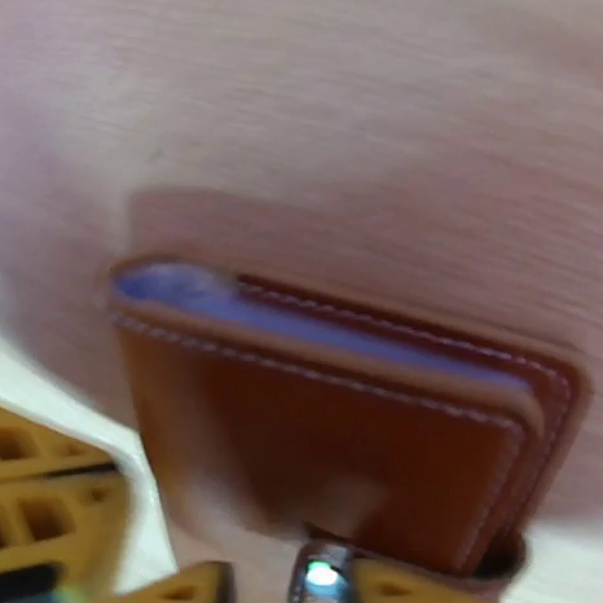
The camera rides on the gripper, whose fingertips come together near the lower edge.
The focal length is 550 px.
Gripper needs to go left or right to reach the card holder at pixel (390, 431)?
Right
